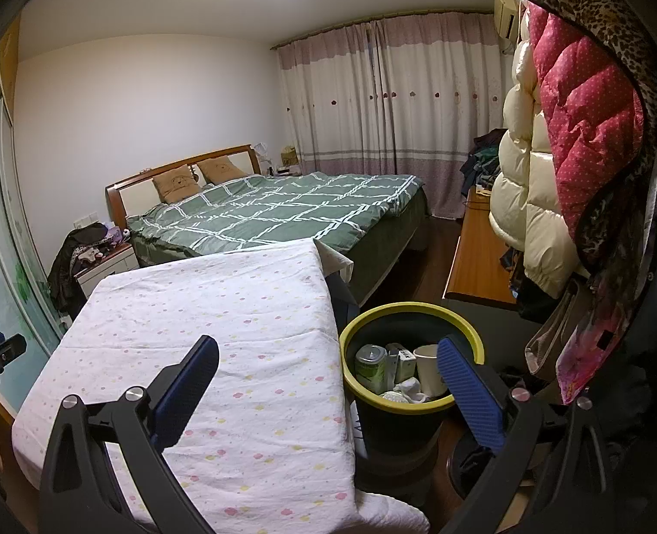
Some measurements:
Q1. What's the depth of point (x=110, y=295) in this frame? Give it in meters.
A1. Maybe 0.519 meters.

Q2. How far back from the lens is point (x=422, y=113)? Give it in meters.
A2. 2.496 meters or so.

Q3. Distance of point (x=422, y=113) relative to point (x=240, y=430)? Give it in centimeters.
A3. Roughly 317.3 centimeters.

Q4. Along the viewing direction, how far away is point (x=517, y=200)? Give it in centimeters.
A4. Maybe 37.3 centimeters.

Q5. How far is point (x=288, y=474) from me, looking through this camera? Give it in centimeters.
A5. I'd say 19.0 centimeters.

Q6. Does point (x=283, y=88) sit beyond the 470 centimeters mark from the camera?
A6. Nope

